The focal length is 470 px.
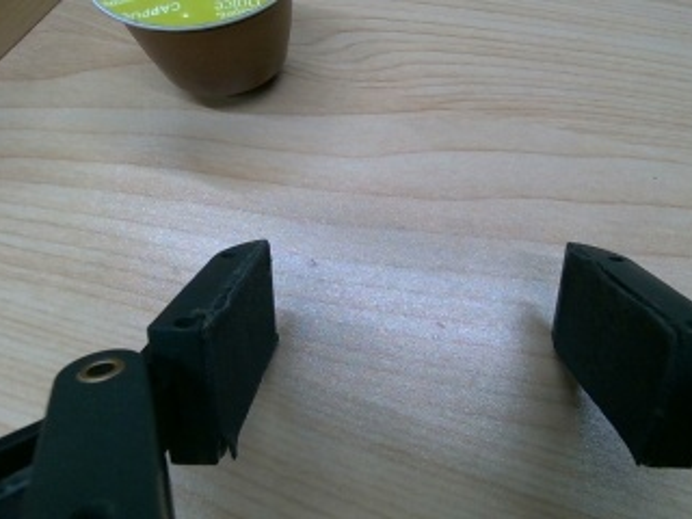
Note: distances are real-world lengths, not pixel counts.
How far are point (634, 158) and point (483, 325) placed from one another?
0.227 feet

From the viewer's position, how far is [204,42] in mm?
113

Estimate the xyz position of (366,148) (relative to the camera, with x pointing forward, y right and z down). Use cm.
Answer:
(13.3, 0.6, -3.1)

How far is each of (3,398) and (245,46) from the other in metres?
0.10

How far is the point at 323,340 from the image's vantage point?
106 millimetres

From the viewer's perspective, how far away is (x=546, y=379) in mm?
99

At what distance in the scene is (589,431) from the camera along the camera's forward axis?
0.306 ft

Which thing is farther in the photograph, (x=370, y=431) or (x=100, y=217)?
(x=100, y=217)

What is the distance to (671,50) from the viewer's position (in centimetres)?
14.7

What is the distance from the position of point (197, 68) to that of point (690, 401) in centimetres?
12.6

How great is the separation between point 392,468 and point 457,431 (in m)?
0.01

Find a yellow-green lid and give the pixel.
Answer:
(193, 9)

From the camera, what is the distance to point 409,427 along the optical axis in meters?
0.10

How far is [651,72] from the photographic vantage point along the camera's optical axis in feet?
0.47

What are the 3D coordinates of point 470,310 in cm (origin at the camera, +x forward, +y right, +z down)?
(10.8, 2.9, 1.2)

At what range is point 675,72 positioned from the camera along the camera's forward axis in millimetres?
142

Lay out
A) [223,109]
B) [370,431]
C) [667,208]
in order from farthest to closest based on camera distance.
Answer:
[223,109], [667,208], [370,431]

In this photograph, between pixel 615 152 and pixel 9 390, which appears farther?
pixel 615 152
